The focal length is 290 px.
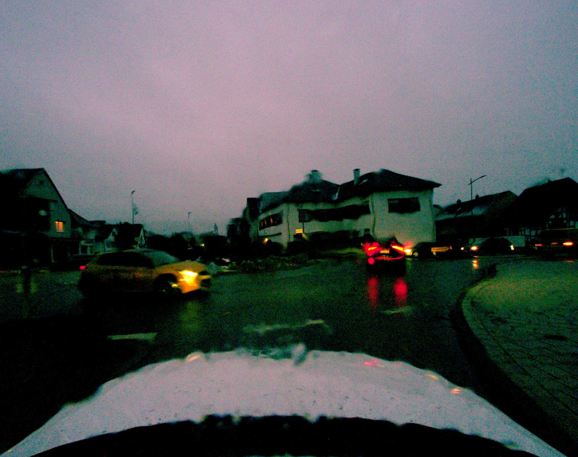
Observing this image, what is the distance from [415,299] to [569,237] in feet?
65.8

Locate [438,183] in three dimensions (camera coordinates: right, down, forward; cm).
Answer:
(1693, -509, 3439)

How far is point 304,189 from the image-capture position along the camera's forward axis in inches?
1697

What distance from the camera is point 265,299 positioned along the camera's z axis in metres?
7.53

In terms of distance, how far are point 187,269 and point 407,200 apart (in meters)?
31.1

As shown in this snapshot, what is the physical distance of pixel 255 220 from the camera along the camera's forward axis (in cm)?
5697

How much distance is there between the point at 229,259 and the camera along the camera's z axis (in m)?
17.0

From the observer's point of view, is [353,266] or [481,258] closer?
[353,266]

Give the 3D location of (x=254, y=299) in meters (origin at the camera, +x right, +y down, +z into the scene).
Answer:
(-0.92, 1.84, 7.46)

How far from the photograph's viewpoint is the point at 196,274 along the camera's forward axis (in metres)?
8.70

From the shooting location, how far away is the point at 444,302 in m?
6.82

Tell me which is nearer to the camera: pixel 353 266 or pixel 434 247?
pixel 353 266

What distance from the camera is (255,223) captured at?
57.1m

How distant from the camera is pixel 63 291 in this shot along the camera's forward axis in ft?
32.0

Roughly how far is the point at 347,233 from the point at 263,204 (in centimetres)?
1543

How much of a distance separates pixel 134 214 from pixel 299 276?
88.9ft

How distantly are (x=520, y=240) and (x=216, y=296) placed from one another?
40.5m

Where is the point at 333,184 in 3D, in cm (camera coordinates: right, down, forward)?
(706, -699, 4729)

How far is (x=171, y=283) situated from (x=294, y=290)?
359cm

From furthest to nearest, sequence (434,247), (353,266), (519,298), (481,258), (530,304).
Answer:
(434,247), (481,258), (353,266), (519,298), (530,304)

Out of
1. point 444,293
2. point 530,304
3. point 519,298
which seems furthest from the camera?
point 444,293

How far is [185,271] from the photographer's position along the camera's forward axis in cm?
834

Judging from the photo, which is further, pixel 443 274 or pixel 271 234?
pixel 271 234
